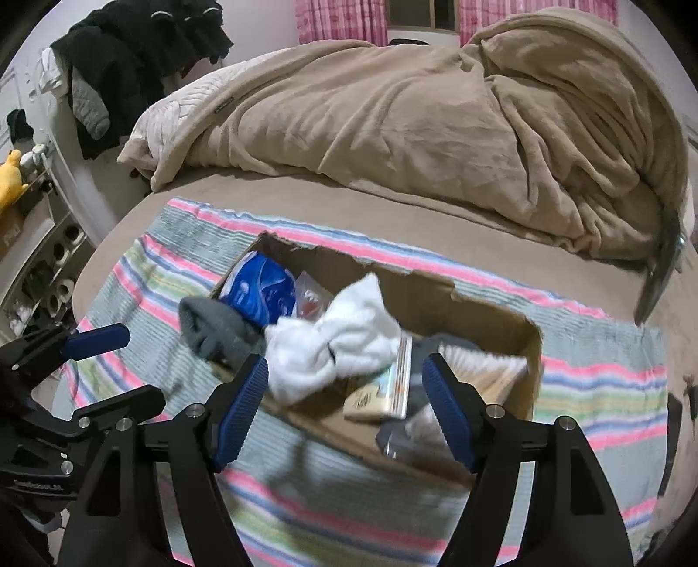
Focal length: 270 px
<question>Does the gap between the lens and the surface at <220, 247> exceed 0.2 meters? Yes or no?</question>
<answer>yes</answer>
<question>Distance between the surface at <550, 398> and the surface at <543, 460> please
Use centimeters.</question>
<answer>I get 17.2 centimeters.</answer>
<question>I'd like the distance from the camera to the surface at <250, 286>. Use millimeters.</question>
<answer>It's 210 millimeters away.</answer>
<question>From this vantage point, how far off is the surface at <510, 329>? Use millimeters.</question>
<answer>168 millimeters from the camera.</answer>
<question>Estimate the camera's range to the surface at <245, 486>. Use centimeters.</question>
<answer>Maybe 17.2 centimeters.</answer>
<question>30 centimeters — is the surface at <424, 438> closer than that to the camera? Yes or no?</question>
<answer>yes</answer>
